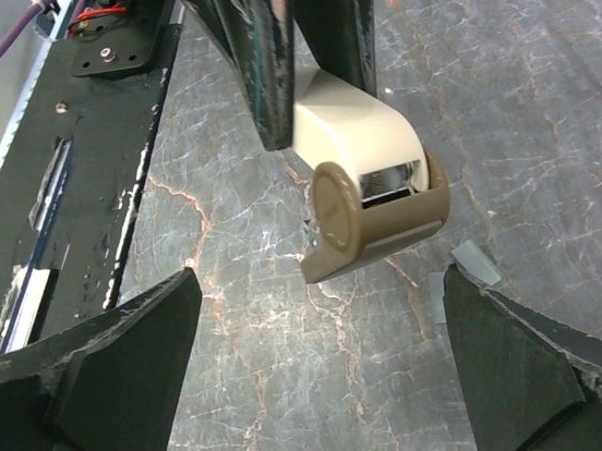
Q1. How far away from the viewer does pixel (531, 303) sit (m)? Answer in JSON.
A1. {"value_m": 0.217}

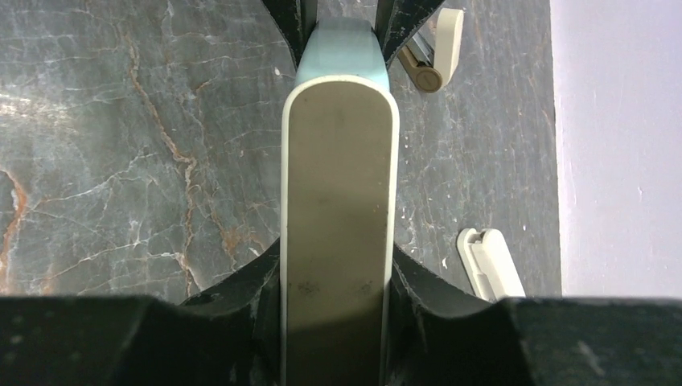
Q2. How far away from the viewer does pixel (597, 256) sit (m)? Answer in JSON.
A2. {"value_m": 0.551}

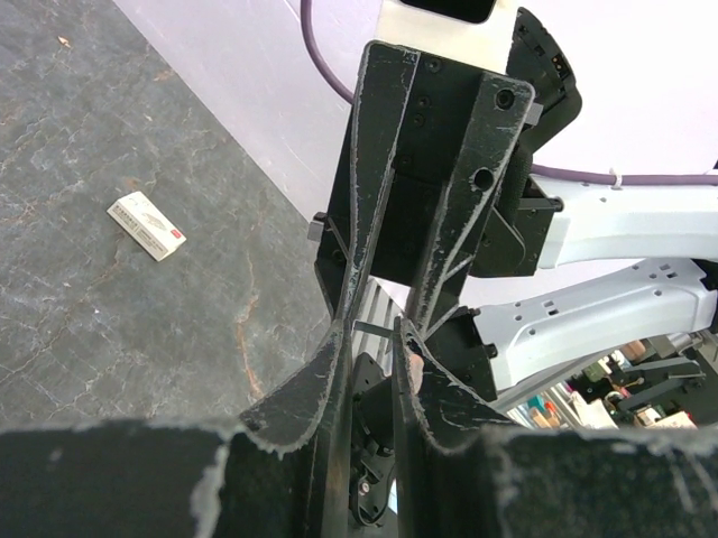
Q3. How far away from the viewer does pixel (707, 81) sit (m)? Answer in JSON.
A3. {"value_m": 0.592}

